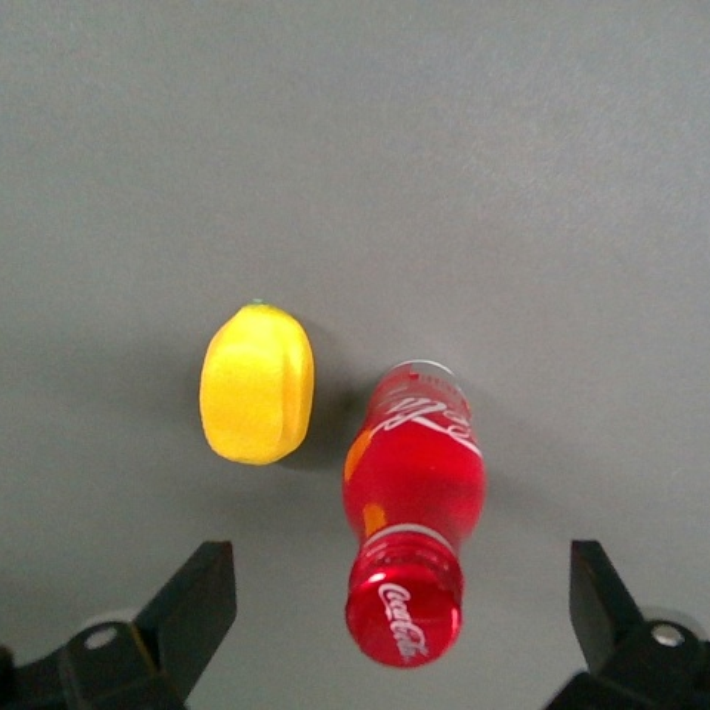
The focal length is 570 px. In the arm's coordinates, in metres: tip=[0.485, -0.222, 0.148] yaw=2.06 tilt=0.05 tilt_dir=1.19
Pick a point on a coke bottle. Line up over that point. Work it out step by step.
Coke bottle: at (416, 587)
Spot straight below the gripper: (395, 551)
Offset right in the image ≈ 0.006 m
Offset up in the image ≈ 0.014 m, after correcting for the viewing angle (in raw pixels, the point is below the landing spot)
Image right, in the arm's axes = (cos(yaw), sin(yaw)) = (cos(2.06), sin(2.06)) = (-0.470, 0.883)
Image up, in the arm's axes = (-sin(yaw), cos(yaw)) = (-0.883, -0.470)
Move = offset right * image right + offset up * image up = 0.006 * (-0.470, 0.883) + 0.014 * (-0.883, -0.470) = (-0.015, -0.001) m
Goal = tip + move = (0.485, -0.222) + (-0.015, -0.001) = (0.470, -0.223) m
Distance to move = sqrt((-0.015)^2 + (-0.001)^2) = 0.015 m
Lined up to begin with (within 0.02 m)? 0.015 < 0.02, so yes
